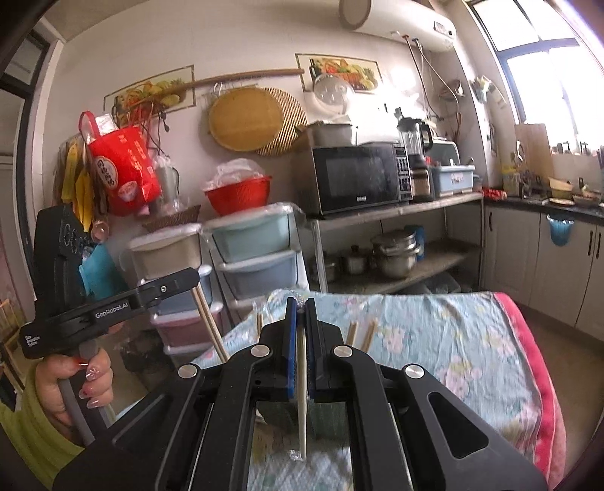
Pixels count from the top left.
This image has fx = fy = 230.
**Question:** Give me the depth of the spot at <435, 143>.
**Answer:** approx. 1152 mm

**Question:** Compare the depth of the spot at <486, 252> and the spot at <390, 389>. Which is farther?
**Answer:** the spot at <486, 252>

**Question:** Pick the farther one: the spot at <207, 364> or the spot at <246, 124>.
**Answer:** the spot at <246, 124>

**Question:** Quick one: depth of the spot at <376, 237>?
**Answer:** approx. 1132 mm

